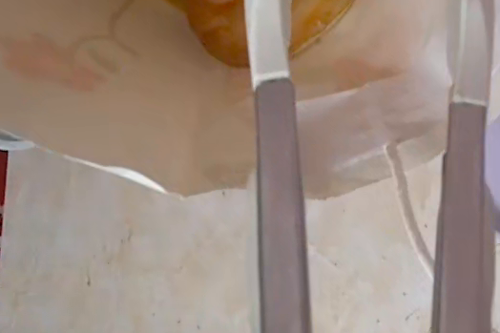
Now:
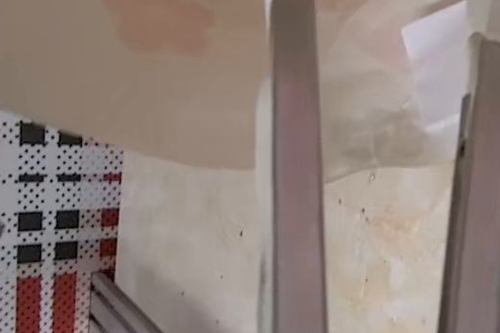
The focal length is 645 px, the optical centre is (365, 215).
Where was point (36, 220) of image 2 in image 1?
out of view
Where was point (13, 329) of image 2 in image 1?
out of view
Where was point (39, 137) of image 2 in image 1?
out of view
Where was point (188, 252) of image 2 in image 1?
out of view
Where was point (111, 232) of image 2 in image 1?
out of view
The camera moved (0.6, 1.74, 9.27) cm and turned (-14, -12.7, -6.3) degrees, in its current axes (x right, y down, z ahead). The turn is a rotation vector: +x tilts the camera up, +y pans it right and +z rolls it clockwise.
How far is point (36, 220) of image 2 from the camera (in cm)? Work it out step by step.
Same point in image 1: out of view, so can't triangulate
Depth by eye ~ 61.4 cm
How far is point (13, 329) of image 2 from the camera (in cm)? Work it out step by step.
Same point in image 1: out of view, so can't triangulate
Depth by eye ~ 62.8 cm
